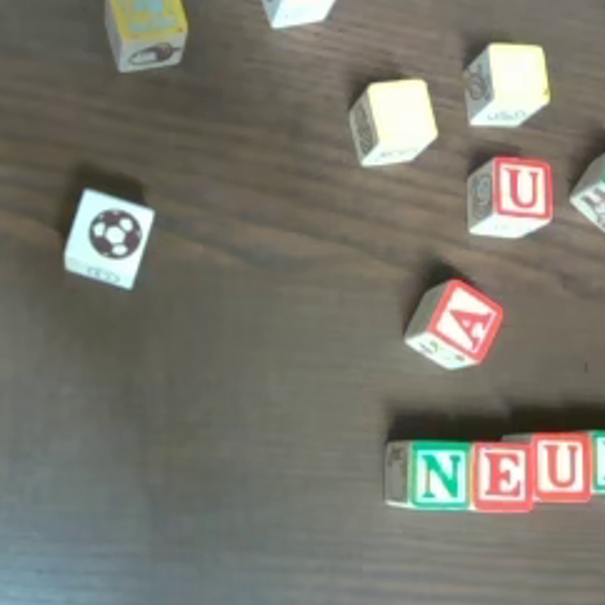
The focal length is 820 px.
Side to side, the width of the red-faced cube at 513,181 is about 0.039 metres.
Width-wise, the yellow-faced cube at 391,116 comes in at 0.038 metres.
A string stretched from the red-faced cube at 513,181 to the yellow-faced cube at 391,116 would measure 0.067 metres.
